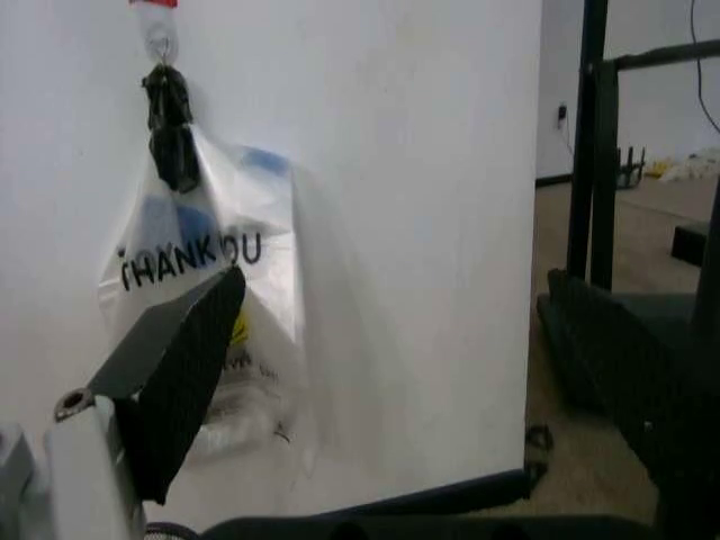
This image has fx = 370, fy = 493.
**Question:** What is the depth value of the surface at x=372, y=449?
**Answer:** ~62.8 cm

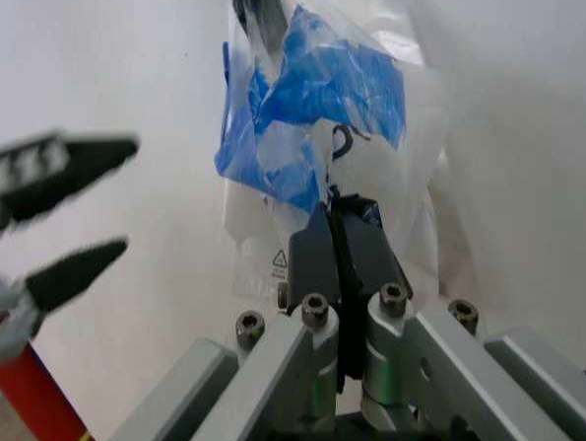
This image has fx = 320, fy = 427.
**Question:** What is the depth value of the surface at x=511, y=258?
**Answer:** ~40.0 cm

